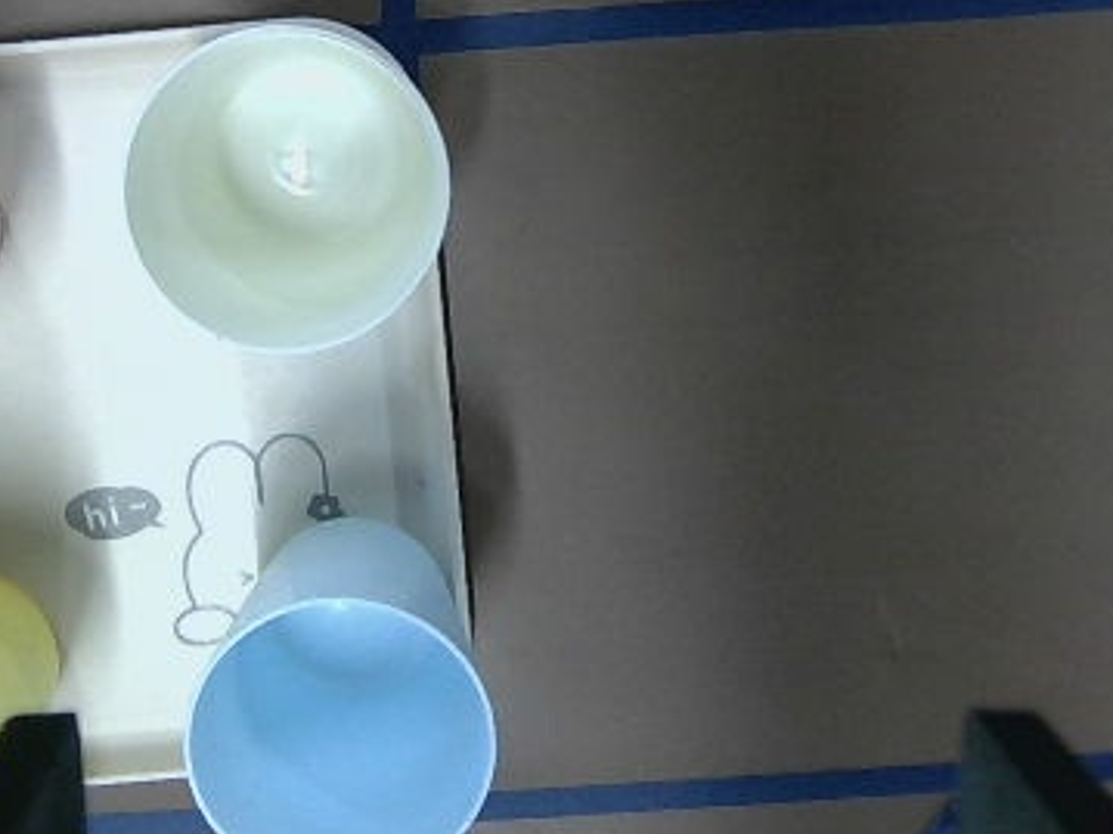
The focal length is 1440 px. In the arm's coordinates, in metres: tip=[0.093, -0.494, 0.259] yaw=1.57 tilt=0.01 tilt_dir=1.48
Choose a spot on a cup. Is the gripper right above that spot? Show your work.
Cup: at (342, 736)
Going straight down, the gripper lands at: (465, 316)
Gap right in the image ≈ -0.038 m
Gap up in the image ≈ -0.115 m
Image right, in the arm's axes = (cos(yaw), sin(yaw)) = (cos(1.57), sin(1.57)) = (0.001, 1.000)
Image up, in the arm's axes = (-sin(yaw), cos(yaw)) = (-1.000, 0.001)
Move = gap right * image right + gap up * image up = -0.038 * (0.001, 1.000) + (-0.115) * (-1.000, 0.001) = (0.115, -0.038) m
New position = tip + move = (0.093, -0.494) + (0.115, -0.038) = (0.208, -0.532) m
Distance to move = sqrt(0.115^2 + (-0.038)^2) = 0.121 m
Lined up (within 0.02 m)? 0.121 >= 0.02, so no
